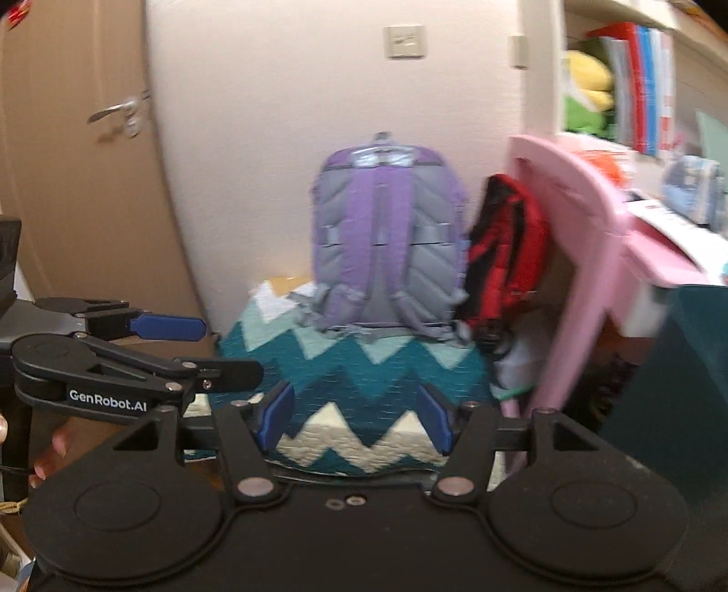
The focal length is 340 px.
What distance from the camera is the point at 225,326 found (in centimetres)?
113.4

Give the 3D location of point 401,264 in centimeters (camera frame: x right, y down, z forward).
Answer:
(8.5, -9.0, 66.9)

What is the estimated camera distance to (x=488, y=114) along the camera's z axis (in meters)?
0.64

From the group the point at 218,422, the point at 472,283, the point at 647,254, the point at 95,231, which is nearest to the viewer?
the point at 218,422

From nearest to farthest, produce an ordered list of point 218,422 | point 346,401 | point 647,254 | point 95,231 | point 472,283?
1. point 218,422
2. point 647,254
3. point 346,401
4. point 472,283
5. point 95,231

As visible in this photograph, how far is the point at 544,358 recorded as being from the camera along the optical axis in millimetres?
744

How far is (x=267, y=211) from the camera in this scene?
0.87 metres

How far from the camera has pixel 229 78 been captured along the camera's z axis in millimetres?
666

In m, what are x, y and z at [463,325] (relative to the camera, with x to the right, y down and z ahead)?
(0.210, 0.031, 0.658)

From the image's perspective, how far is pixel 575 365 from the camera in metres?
0.40

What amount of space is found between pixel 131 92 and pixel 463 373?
1.05 m

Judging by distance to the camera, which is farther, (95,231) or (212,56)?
(95,231)

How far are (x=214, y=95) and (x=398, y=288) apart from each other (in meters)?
0.68

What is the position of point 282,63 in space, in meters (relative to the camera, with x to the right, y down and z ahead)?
(-0.180, -0.586, 0.639)

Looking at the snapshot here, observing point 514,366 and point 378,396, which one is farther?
point 514,366

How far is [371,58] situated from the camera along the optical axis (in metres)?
0.61

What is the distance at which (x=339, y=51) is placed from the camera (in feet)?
2.00

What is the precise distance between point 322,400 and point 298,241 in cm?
48.0

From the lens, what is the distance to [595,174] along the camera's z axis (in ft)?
1.06

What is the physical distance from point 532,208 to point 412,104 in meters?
0.37

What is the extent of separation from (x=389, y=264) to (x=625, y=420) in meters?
0.52

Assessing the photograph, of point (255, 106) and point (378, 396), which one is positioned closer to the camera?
point (378, 396)

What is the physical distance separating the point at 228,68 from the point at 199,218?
446mm
